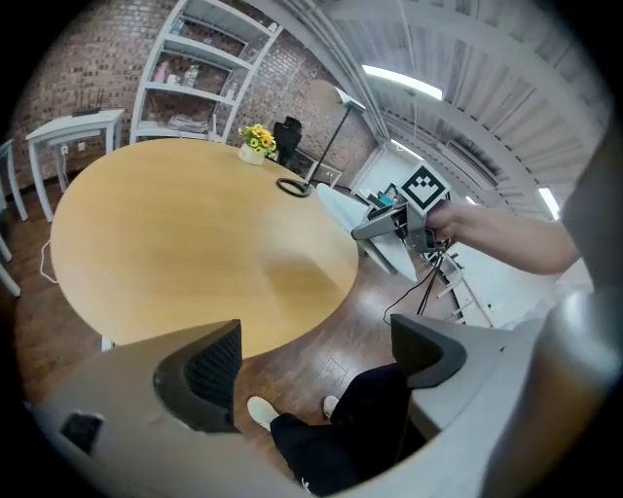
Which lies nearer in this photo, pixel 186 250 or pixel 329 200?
pixel 186 250

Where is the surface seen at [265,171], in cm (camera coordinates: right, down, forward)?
(-23.3, -37.2, 64.6)

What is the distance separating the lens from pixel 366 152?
4940 mm

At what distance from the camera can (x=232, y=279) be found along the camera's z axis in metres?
0.208

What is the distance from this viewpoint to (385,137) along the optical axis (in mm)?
4150

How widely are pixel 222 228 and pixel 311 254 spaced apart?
0.695 ft

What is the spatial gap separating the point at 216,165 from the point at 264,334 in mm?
585

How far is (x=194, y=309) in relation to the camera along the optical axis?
147 mm

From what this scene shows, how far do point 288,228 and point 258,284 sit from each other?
204 mm

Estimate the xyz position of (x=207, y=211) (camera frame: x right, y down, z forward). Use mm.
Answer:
(-233, -81, 279)

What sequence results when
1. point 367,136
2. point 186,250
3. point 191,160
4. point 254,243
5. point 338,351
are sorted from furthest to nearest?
point 367,136, point 338,351, point 191,160, point 254,243, point 186,250

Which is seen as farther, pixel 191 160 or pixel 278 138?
pixel 278 138

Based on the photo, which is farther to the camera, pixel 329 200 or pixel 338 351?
pixel 338 351

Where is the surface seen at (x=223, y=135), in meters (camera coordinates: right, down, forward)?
(-1.051, -1.319, 1.304)

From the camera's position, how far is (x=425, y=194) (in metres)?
0.190

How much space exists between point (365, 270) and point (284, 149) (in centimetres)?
217.8

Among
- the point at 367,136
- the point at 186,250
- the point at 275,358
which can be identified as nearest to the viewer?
the point at 186,250

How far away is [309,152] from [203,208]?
3457mm

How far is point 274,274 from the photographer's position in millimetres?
258

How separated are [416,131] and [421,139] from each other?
0.313m

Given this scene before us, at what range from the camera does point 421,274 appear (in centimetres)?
384.1

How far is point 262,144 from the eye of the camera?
56.9 cm

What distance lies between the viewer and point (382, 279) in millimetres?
2177
